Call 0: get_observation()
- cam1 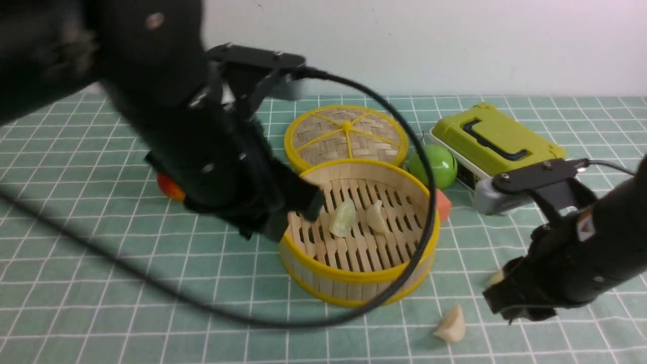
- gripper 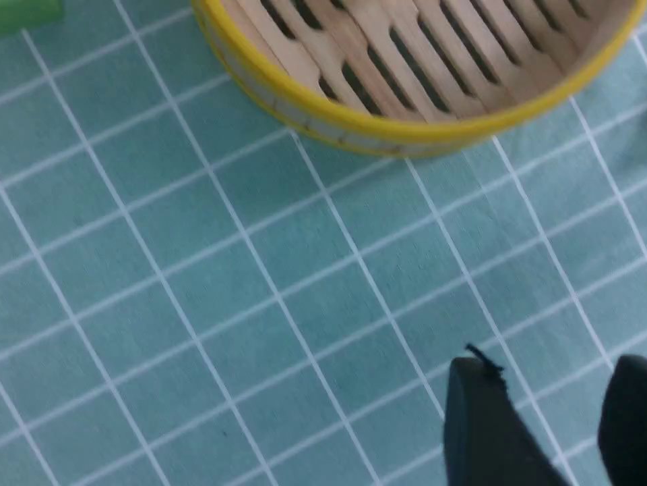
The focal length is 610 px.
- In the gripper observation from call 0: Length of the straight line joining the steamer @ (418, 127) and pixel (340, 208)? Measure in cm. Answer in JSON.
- {"result_cm": 8}
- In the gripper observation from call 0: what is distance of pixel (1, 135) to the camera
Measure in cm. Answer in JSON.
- {"result_cm": 31}
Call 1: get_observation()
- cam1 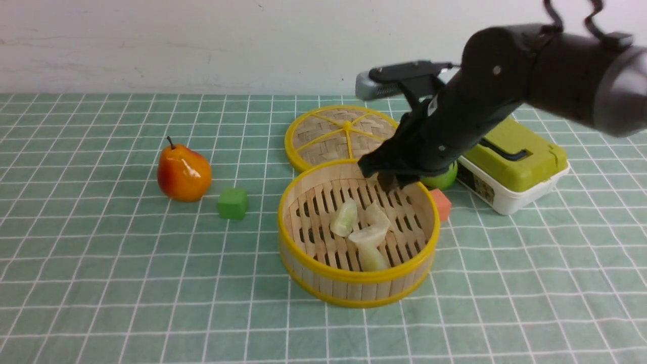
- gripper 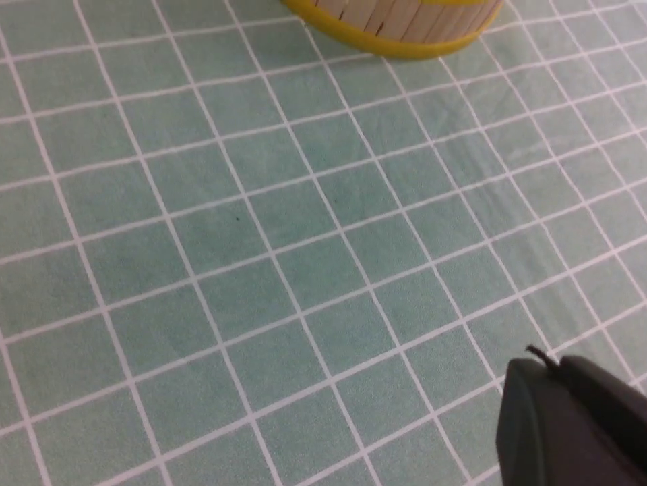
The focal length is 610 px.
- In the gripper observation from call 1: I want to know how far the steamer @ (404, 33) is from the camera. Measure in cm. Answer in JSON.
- {"result_cm": 43}
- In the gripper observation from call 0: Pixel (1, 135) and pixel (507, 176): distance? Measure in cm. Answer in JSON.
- {"result_cm": 27}
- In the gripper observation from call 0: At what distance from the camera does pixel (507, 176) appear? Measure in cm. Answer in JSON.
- {"result_cm": 34}
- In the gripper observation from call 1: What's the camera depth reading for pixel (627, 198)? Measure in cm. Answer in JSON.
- {"result_cm": 47}
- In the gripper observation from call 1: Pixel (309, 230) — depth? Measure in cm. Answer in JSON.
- {"result_cm": 37}
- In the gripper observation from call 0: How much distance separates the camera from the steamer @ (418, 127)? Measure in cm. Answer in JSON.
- {"result_cm": 26}
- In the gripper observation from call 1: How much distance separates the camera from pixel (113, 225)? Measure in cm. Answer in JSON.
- {"result_cm": 33}
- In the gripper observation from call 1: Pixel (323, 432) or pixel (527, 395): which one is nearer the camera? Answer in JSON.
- {"result": "pixel (527, 395)"}
